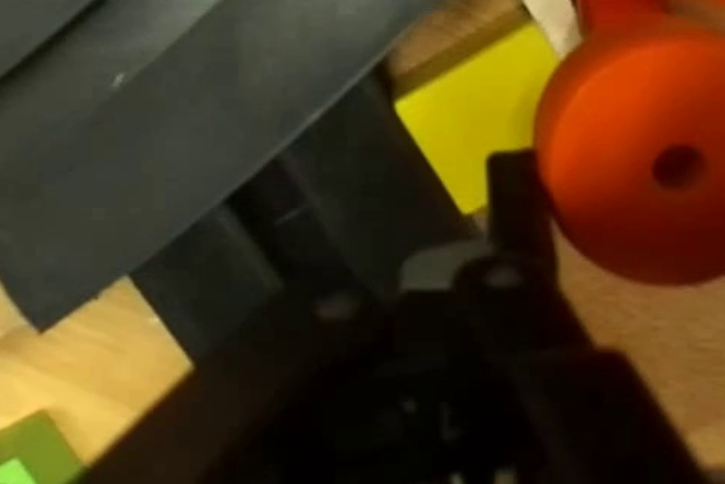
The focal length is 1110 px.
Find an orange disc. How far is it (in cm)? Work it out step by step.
Pixel: (669, 110)
Edges: (627, 25), (718, 275)
Apparent span = sqrt((718 - 627)**2 + (275 - 25)**2) = 266 px
True span ~ 3.8 cm
Distance = focal length * true span / apparent span = 1110 * 3.8 / 266 = 15.9 cm
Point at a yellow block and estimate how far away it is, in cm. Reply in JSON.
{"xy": [466, 114], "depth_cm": 21.9}
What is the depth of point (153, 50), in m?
0.19
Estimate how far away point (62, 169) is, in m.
0.18
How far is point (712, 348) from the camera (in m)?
0.26
